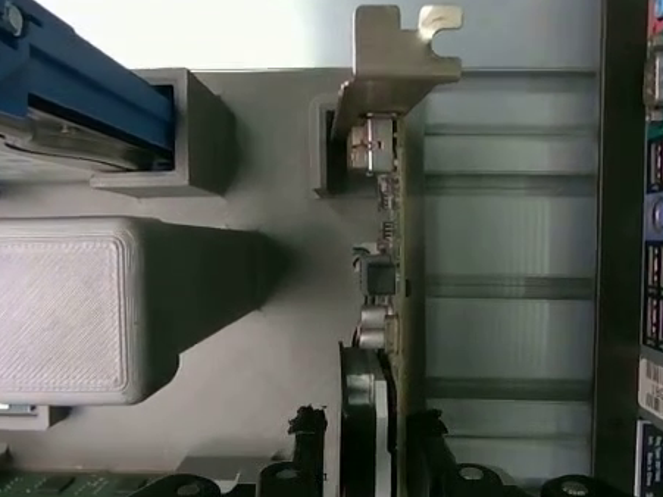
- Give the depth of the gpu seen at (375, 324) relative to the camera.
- The distance between the lens and the gpu seen at (375, 324) is 15.5 cm.
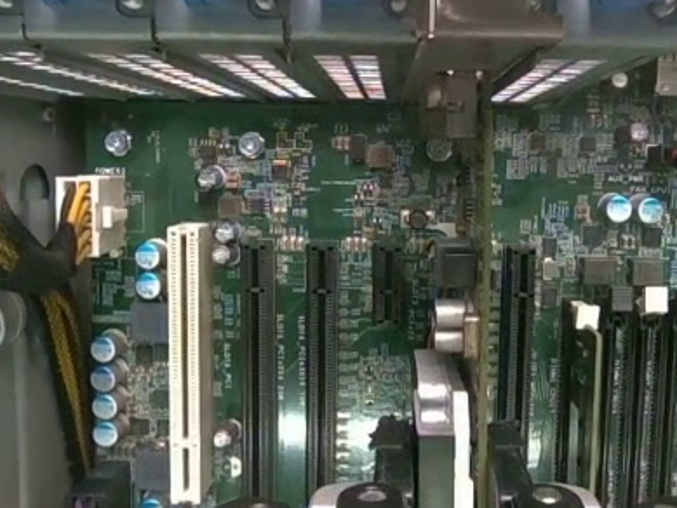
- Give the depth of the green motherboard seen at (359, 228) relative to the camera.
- The distance between the lens and the green motherboard seen at (359, 228) is 21.8 cm.
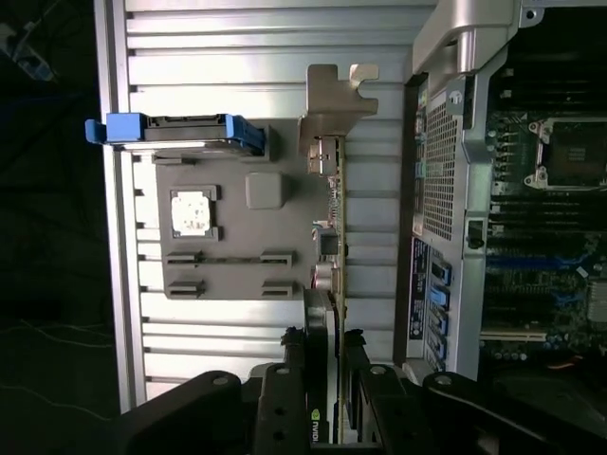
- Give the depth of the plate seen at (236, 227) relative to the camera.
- The distance between the lens and the plate seen at (236, 227) is 43.8 cm.
